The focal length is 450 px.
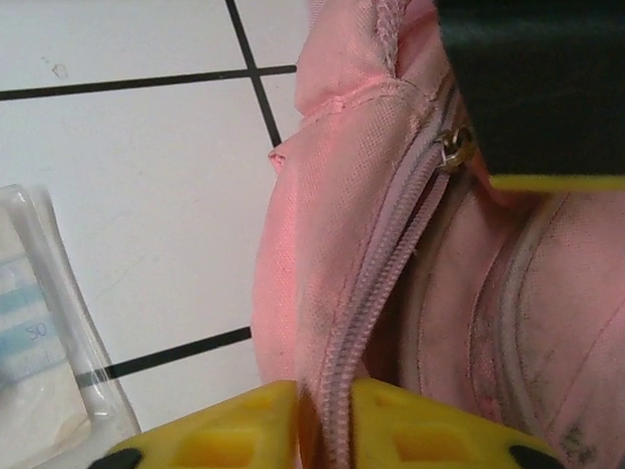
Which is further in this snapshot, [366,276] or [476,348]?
[476,348]

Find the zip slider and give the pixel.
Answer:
(456,148)

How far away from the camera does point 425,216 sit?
0.364 ft

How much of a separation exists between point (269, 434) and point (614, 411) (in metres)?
0.102

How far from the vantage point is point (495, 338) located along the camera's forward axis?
123 mm

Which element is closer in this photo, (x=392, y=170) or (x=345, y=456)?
(x=345, y=456)

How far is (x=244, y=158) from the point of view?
0.543ft

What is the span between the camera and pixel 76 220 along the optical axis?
0.465ft

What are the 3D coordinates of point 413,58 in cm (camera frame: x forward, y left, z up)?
(11.9, -2.7, 4.7)

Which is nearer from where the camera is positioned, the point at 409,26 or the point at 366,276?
the point at 366,276

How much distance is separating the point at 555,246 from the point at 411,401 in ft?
0.260

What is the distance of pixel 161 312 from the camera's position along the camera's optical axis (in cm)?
13.9

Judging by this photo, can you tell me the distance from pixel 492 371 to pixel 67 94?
0.542 ft

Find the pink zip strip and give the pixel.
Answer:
(384,289)

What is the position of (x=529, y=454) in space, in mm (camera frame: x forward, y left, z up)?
(61, -30, -30)

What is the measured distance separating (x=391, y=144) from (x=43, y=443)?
119 millimetres

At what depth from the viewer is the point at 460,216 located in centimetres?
12.6

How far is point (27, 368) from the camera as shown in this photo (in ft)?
0.399

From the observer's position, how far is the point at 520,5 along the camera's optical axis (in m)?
0.068
